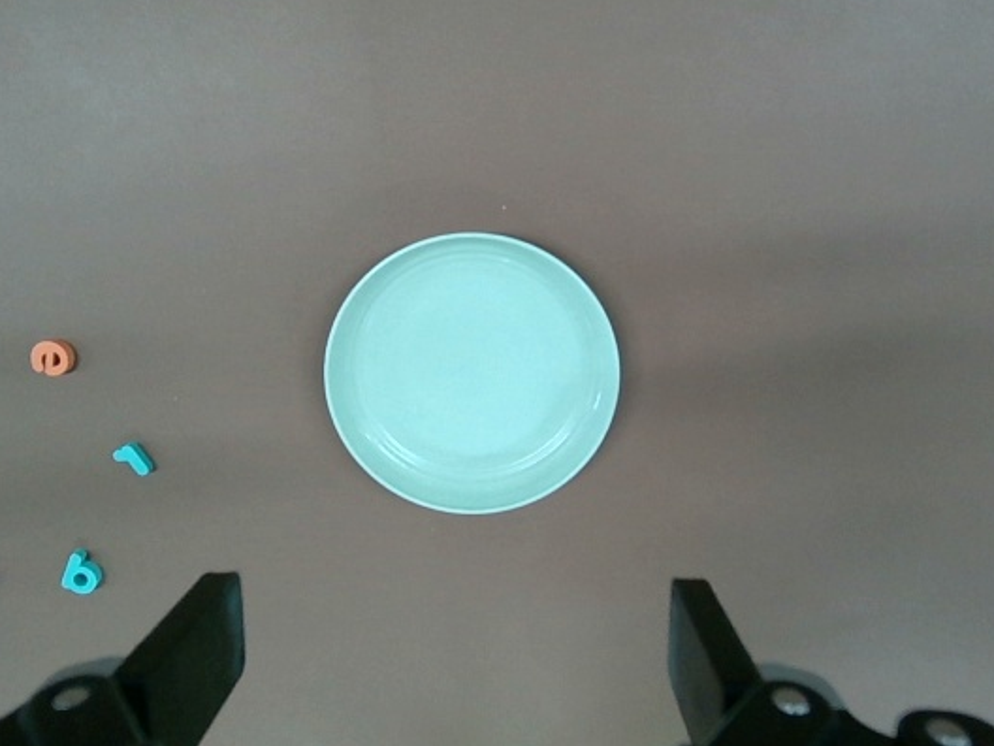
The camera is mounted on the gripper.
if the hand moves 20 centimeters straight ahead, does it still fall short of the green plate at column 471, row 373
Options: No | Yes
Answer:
Yes
